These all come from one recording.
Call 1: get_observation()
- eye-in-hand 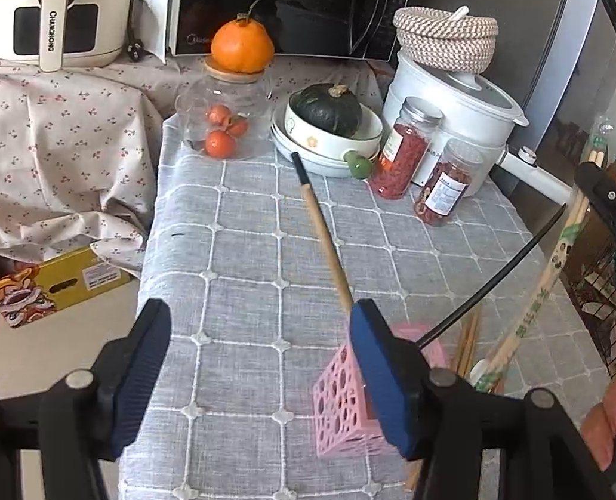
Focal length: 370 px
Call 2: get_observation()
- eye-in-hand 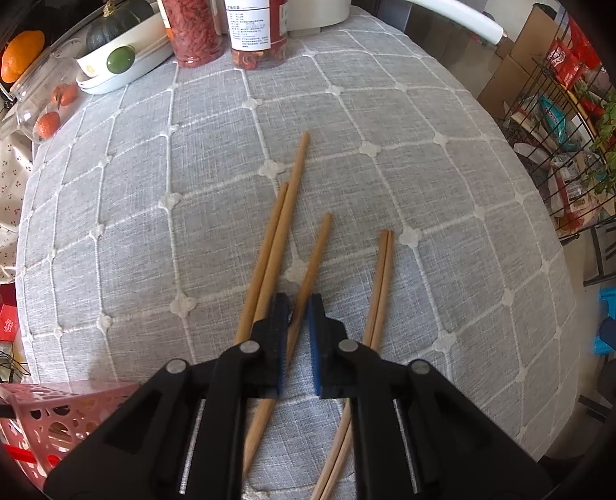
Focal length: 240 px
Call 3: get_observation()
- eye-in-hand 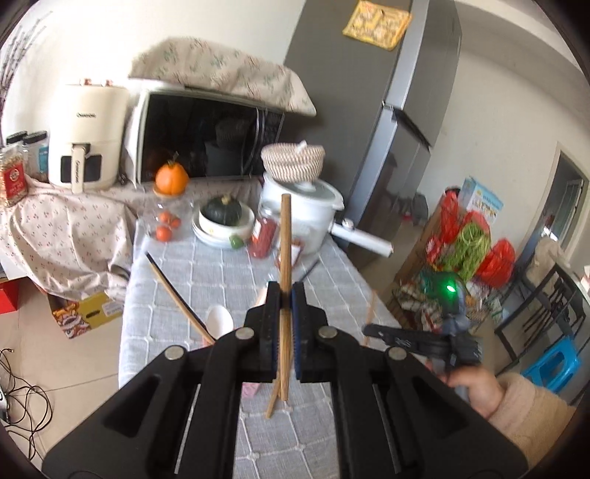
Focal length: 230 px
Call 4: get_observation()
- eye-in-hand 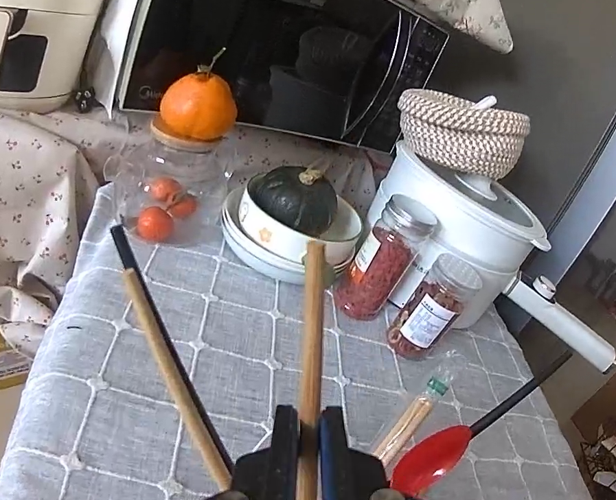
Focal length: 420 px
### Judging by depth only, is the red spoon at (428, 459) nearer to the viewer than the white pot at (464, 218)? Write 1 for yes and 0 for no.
1

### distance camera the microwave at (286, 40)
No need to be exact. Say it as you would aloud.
Fifty centimetres

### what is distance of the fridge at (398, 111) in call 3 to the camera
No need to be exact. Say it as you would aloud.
Fifty-nine centimetres

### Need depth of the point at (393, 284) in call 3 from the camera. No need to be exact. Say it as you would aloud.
One hundred twenty centimetres

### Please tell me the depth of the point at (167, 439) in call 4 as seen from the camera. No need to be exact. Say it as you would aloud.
Twenty-seven centimetres

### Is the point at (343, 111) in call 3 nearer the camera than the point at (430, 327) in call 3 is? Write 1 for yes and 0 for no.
0

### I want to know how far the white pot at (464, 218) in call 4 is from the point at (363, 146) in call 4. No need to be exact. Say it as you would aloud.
Twenty-seven centimetres

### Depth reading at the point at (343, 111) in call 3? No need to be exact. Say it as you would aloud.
Seventy-one centimetres

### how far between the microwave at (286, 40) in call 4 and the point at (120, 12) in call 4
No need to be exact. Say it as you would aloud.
Twenty-one centimetres

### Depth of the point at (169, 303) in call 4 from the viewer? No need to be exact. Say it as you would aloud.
Thirty-nine centimetres

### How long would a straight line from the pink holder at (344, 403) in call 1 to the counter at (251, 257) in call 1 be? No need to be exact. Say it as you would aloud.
Twenty centimetres

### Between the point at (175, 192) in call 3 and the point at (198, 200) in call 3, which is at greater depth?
The point at (198, 200) in call 3

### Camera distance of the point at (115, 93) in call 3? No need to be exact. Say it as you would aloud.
Thirty-six centimetres

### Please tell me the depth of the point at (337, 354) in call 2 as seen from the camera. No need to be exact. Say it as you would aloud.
Seven centimetres

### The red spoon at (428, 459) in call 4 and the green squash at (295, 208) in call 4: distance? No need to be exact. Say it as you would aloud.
Thirty-four centimetres

